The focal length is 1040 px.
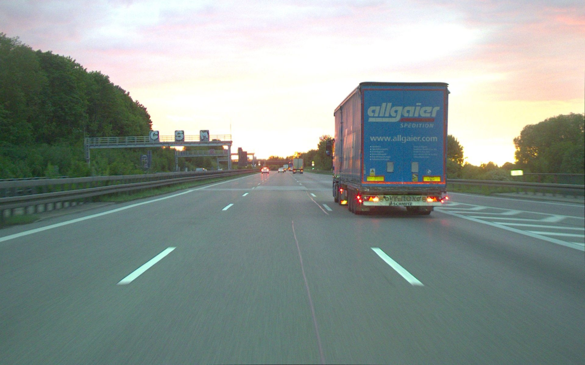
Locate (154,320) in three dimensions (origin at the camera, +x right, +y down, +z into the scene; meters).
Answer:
(-1.33, 1.38, 10.22)

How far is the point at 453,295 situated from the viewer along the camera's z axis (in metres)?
12.4

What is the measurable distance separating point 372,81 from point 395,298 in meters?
18.4

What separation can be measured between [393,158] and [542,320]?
63.8ft

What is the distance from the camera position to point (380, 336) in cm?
934

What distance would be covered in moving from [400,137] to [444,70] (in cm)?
228

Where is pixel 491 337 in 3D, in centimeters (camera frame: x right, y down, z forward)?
(179, 141, 930)

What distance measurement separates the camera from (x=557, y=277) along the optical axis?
14315mm

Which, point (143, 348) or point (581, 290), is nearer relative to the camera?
point (143, 348)

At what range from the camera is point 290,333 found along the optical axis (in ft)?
31.1

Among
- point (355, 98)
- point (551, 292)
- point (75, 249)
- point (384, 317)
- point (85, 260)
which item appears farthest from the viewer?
point (355, 98)

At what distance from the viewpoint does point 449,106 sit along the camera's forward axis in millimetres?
29632

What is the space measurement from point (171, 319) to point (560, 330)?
3.72 m

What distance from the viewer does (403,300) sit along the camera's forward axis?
1188cm

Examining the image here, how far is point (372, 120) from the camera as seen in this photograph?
29.6 m

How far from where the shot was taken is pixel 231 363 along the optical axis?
804 centimetres

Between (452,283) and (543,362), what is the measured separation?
5.49m

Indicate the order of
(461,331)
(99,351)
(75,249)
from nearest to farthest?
(99,351), (461,331), (75,249)

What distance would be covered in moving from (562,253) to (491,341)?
9.76m

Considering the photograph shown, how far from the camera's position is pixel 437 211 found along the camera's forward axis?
32.5 meters

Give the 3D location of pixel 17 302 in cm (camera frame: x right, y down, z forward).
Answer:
(-304, 137, 1163)

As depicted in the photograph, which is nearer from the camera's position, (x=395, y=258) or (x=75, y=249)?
(x=395, y=258)

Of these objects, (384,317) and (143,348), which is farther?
(384,317)
